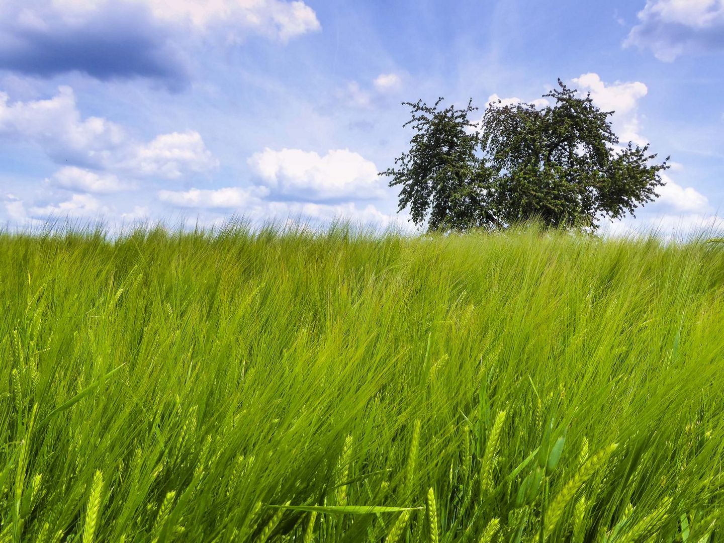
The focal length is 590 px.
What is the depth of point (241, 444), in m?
0.495
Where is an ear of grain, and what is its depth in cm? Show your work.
Position in the image: (575, 486)
Edge pixels: (544, 534), (614, 443)
Size in pixels = √((614 − 544)² + (534 − 443)²) = 115 px
Physical size ≈ 8.0 cm
Depth = focal length × physical size / size in pixels = 590 × 8.0 / 115 = 41.0 cm
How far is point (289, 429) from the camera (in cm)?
49.3
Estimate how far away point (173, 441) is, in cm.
52.8
